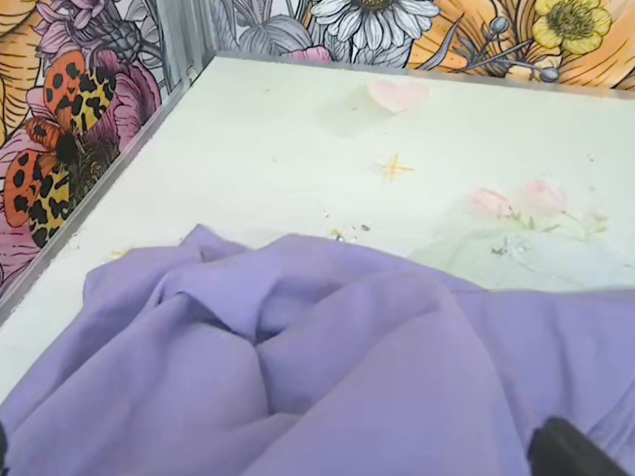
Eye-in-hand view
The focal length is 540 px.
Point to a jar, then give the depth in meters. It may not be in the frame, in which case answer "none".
none
Locate the cloth and estimate the distance from the camera (meters). It may not be in the frame, in which case answer "none".
352,315, 0.241 m
Is pixel 569,234 nearer than 0.74 m to the camera or not?
yes
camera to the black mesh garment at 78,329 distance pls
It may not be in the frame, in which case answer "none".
none
